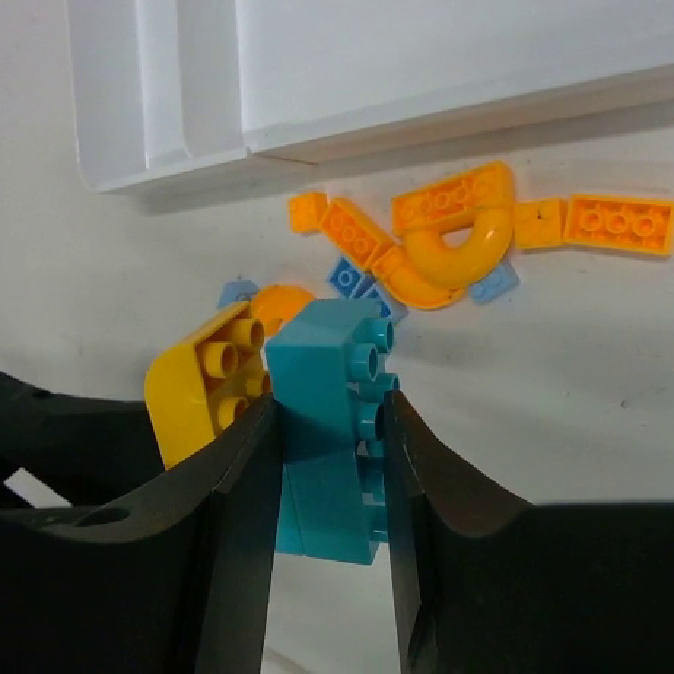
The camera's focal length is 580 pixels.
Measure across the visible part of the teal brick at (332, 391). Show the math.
True size ≈ 6.9 cm
Edges: (328, 299), (342, 561)
Size in pixels = √((342 - 328)² + (561 - 299)²) = 262 px
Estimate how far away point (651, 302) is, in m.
0.18
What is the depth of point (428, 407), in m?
0.24
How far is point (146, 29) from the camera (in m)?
0.32
